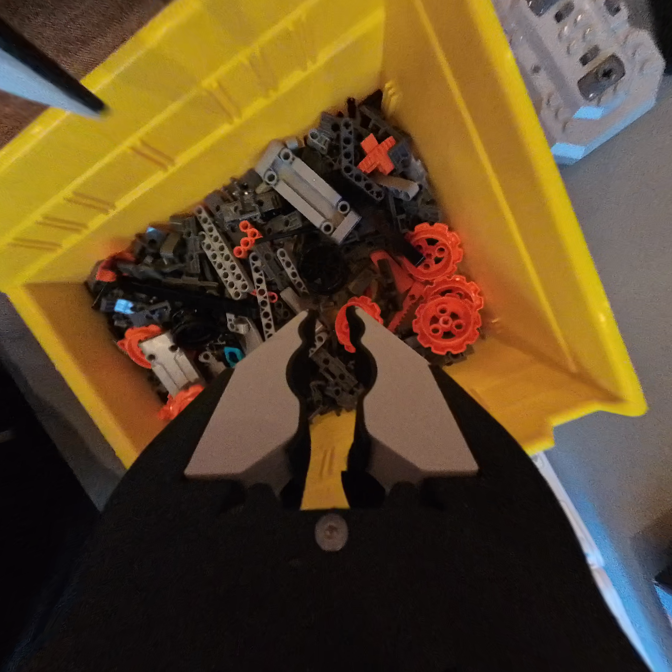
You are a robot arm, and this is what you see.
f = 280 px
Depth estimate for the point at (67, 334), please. 20.0 centimetres
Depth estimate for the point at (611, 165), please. 17.9 centimetres
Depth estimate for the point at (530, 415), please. 12.8 centimetres
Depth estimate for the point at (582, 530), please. 21.4 centimetres
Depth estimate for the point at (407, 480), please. 6.5 centimetres
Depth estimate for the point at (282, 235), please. 19.0 centimetres
